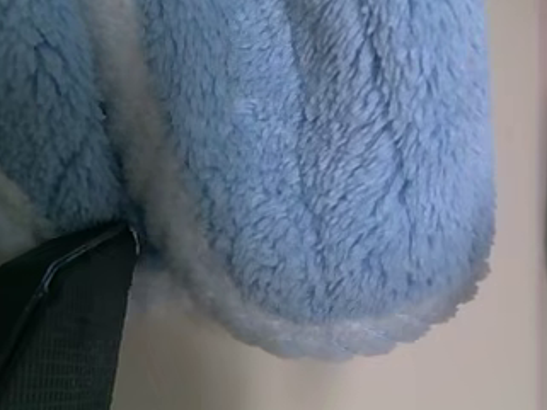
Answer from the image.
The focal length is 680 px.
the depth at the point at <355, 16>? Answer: 3.2in
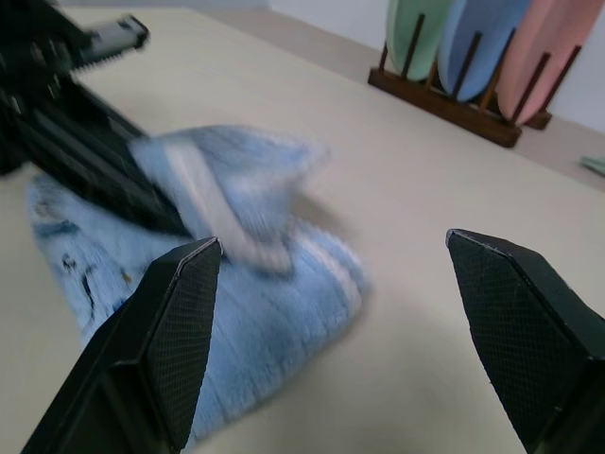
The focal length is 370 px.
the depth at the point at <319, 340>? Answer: 6.3in
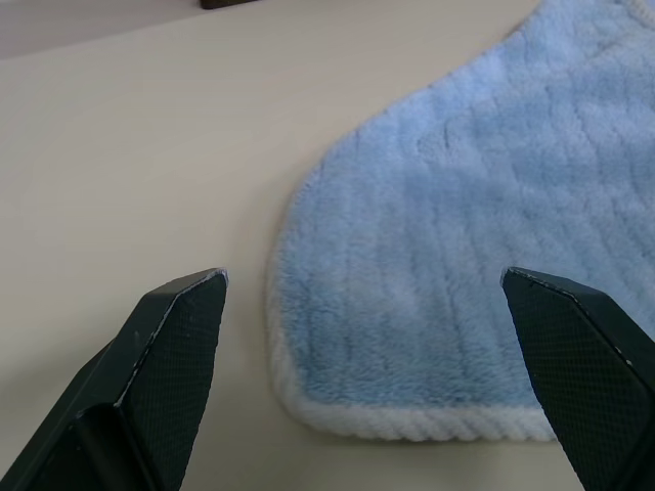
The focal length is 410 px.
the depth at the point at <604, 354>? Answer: 2.5in
